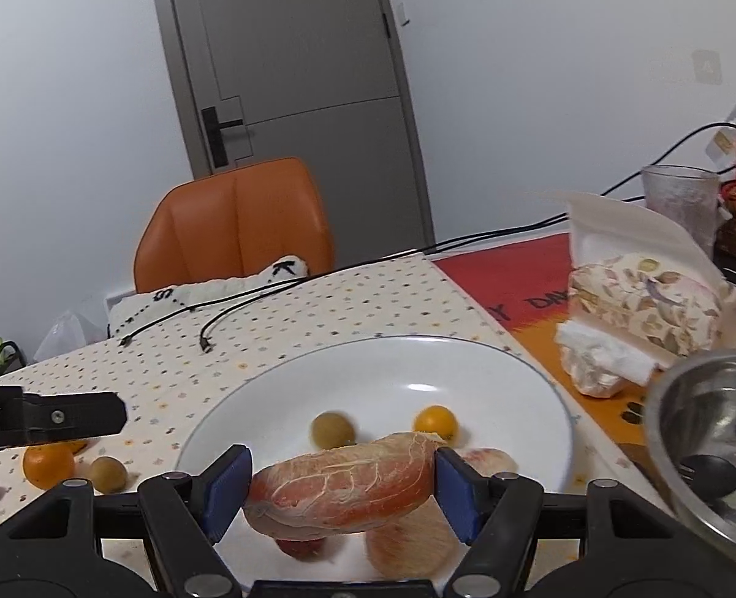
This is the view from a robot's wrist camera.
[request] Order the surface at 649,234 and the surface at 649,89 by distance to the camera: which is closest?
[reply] the surface at 649,234
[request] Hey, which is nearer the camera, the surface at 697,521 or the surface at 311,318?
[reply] the surface at 697,521
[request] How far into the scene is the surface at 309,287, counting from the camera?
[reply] ~23.0 in
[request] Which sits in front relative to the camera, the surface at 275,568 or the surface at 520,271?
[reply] the surface at 275,568
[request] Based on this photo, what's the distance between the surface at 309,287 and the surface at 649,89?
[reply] ~26.8 in
